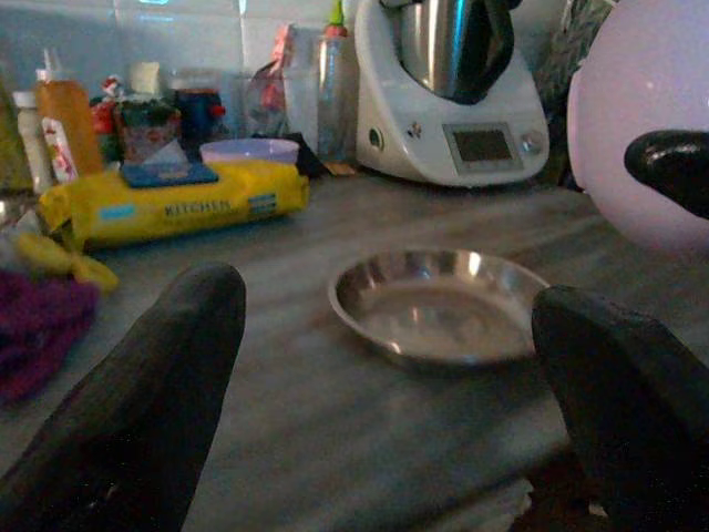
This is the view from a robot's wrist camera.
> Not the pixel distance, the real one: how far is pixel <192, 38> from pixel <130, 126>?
22 cm
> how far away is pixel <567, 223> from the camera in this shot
53 cm
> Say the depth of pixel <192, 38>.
68 cm
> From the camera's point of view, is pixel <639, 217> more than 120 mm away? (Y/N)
Y
